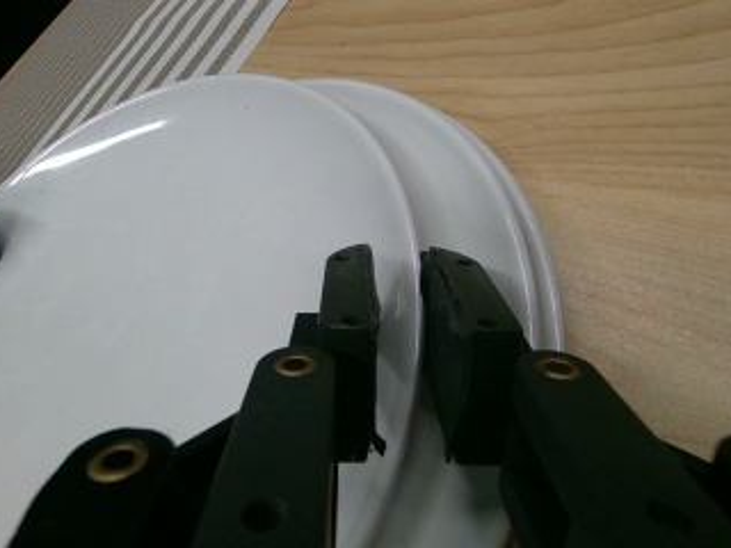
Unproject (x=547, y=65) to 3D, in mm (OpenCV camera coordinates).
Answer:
(58, -67, 158)

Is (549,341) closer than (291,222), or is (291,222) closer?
(549,341)

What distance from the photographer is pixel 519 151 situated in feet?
0.480

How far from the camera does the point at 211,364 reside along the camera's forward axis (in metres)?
0.144

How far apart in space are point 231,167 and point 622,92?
125 mm

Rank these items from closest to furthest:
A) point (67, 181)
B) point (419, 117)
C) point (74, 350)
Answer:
1. point (419, 117)
2. point (74, 350)
3. point (67, 181)

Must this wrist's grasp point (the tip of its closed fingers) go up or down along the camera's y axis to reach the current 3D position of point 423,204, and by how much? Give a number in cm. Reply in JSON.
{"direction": "up", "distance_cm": 2.3}

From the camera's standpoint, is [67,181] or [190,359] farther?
[67,181]

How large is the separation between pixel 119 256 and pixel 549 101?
153 mm

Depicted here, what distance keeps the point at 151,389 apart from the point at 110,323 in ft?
0.112

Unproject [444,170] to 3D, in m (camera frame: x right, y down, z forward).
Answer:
(0.019, -0.026, 0.123)

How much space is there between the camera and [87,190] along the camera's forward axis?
187 mm

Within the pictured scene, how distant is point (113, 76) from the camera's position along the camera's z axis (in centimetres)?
31.0

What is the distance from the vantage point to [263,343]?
0.136 m

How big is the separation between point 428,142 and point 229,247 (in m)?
0.073

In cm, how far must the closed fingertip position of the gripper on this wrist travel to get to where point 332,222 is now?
3.8

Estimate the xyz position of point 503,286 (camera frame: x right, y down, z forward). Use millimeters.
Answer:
(27, 2, 96)

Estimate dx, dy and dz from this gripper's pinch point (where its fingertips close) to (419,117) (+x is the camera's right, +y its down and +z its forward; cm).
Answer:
(0.9, -5.2, 3.1)

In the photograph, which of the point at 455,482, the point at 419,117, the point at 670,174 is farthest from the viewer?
the point at 419,117

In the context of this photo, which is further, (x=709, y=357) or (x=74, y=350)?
(x=74, y=350)

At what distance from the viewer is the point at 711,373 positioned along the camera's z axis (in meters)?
0.099

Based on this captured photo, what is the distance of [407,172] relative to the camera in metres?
0.130

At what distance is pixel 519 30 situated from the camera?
0.172 meters

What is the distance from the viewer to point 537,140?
0.145 meters

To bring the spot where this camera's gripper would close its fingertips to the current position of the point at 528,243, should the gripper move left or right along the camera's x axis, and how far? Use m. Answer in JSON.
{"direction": "right", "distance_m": 0.027}

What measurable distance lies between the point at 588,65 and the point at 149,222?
155 mm

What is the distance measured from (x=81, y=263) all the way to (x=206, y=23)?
181 millimetres
